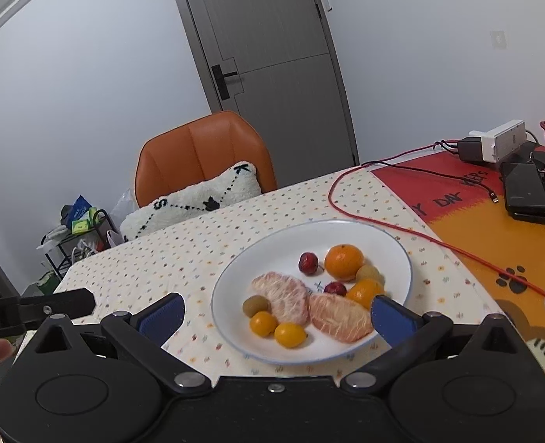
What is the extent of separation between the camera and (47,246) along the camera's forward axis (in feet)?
5.660

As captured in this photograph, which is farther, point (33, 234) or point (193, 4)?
point (33, 234)

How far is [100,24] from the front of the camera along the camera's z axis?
136.3 centimetres

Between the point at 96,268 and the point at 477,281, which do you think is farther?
the point at 96,268

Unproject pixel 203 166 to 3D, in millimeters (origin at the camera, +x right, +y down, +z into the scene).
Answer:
(-246, -197, 1003)

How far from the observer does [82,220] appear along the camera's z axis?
1776mm

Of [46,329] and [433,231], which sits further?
[433,231]

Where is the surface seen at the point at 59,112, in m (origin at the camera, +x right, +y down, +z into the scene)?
(-1.534, -0.793, 1.576)

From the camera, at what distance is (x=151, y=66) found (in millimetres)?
1577

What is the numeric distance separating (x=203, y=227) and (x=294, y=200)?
18.1 cm

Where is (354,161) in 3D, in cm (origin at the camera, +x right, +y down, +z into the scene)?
(59.9, -43.7, 204.4)

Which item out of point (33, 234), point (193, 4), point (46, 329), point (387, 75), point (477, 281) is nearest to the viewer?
point (46, 329)

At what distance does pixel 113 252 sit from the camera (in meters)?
0.578

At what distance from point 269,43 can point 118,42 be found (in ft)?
3.310

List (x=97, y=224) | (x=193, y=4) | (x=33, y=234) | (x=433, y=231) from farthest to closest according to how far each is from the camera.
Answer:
(x=33, y=234) > (x=97, y=224) > (x=193, y=4) > (x=433, y=231)

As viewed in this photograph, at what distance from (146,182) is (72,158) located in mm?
1374

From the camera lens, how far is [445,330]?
0.238 ft

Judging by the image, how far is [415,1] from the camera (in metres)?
0.718

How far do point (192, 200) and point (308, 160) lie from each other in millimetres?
1263

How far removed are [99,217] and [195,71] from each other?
121.8 centimetres

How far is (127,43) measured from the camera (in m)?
1.472

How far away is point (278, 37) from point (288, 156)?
81.8 centimetres

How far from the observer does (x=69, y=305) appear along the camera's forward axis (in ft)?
0.477
